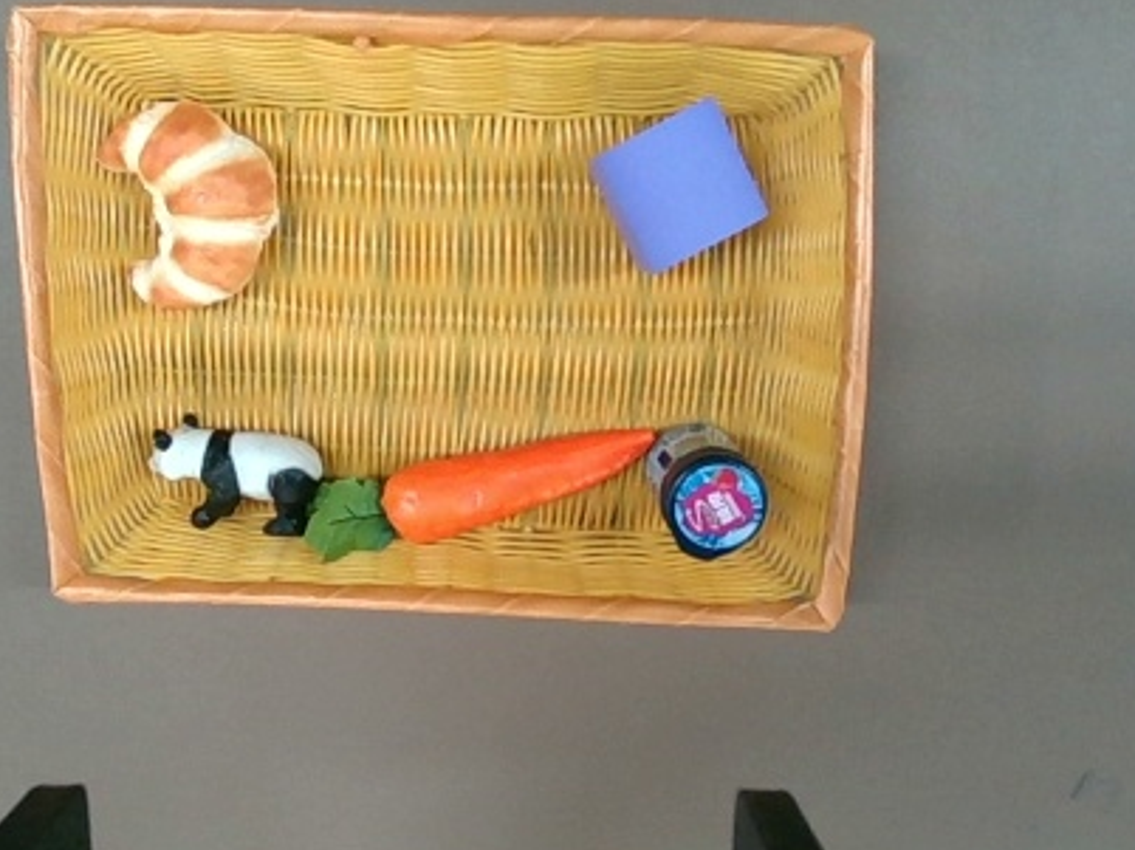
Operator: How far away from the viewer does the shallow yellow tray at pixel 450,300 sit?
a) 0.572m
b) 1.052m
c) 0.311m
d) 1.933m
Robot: a
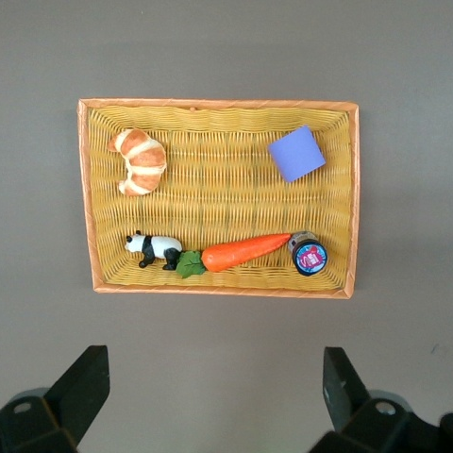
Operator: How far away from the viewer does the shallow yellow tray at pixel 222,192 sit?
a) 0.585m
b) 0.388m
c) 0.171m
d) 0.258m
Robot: a
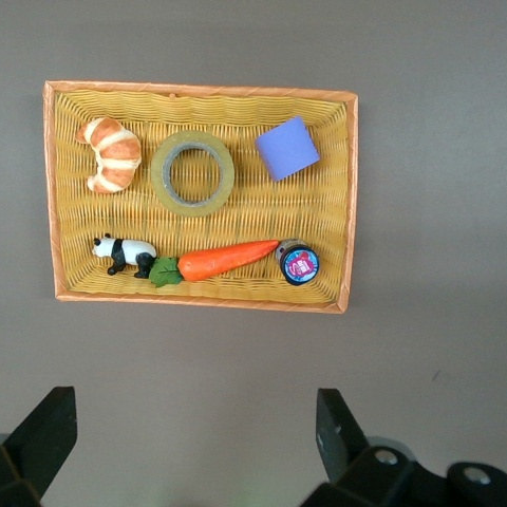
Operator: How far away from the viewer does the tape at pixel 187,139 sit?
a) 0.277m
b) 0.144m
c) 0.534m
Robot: c
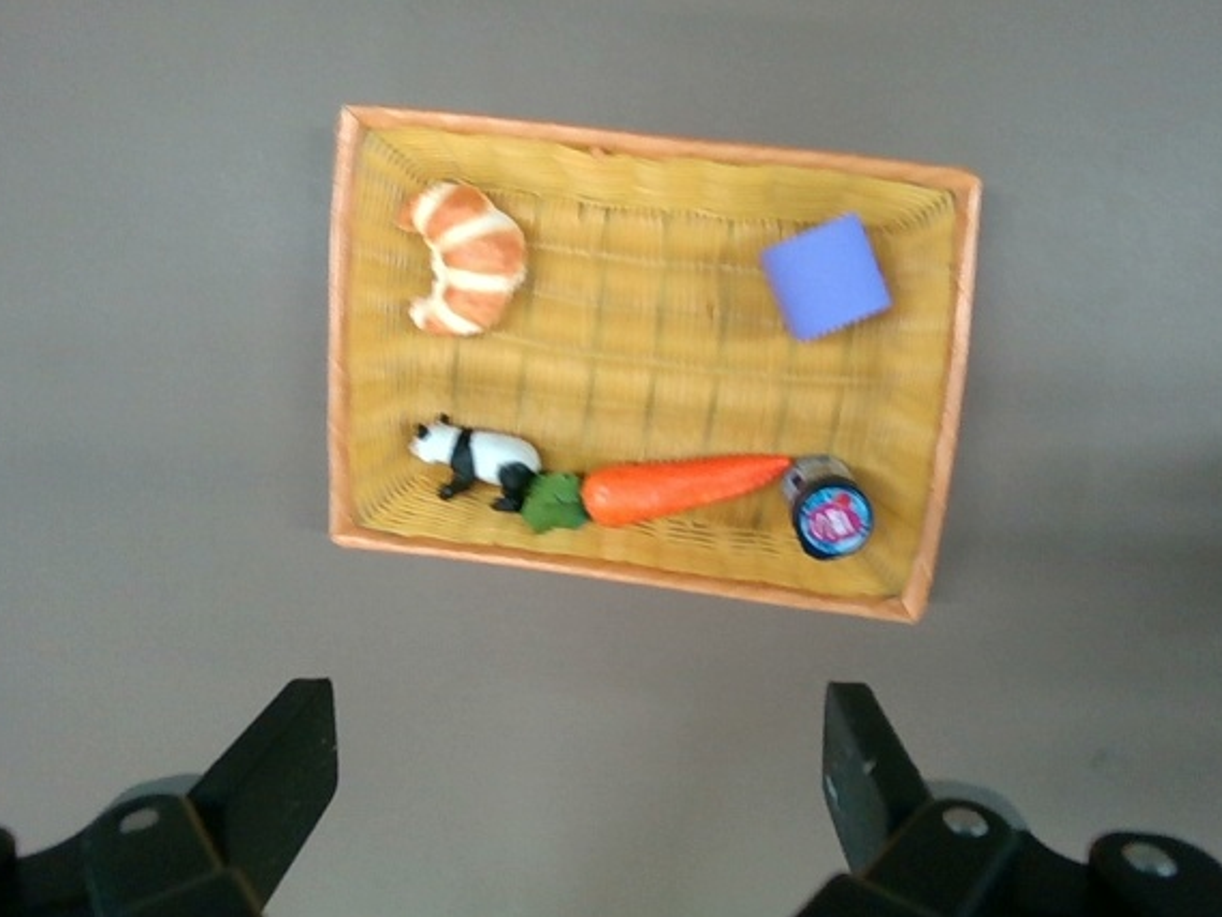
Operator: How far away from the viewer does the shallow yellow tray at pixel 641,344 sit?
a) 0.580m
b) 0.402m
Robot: a
